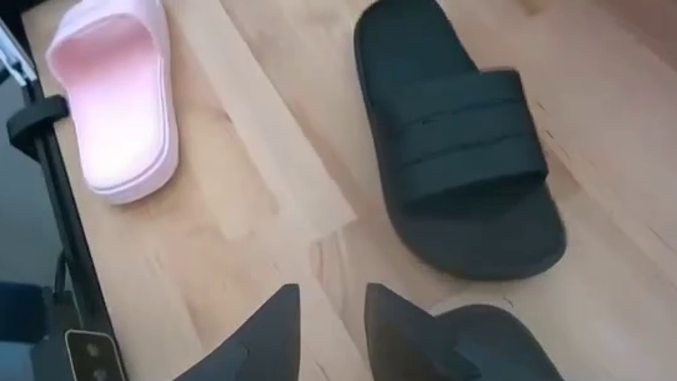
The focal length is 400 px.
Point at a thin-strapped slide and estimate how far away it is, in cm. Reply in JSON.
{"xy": [470, 205], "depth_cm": 25.5}
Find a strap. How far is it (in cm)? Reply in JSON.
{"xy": [461, 136], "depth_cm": 24.6}
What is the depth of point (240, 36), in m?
0.38
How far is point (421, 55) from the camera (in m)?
0.30
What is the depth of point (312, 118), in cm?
33.0
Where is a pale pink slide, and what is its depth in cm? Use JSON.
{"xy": [109, 48], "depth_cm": 34.5}
